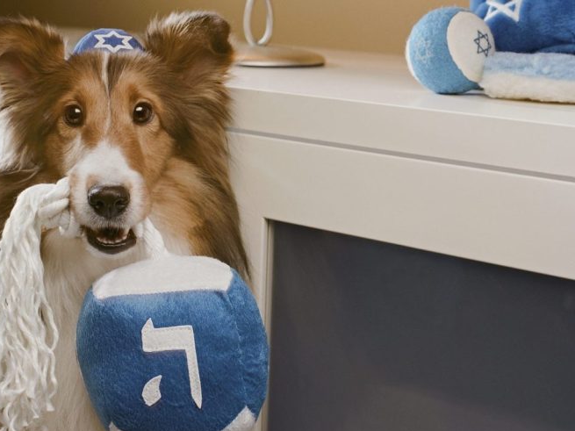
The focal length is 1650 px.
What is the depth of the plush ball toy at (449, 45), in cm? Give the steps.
Endpoints: (404, 50), (495, 50)
True span ≈ 7.3 cm
Span in pixels = 495 − 404 = 91 px
Depth = focal length × true span / span in pixels = 1650 × 7.3 / 91 = 132.4 cm
